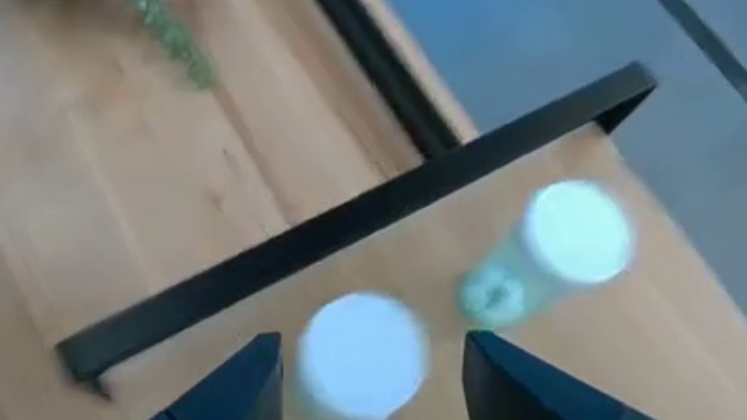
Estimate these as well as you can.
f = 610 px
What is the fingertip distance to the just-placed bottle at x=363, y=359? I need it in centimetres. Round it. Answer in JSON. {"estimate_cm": 2}
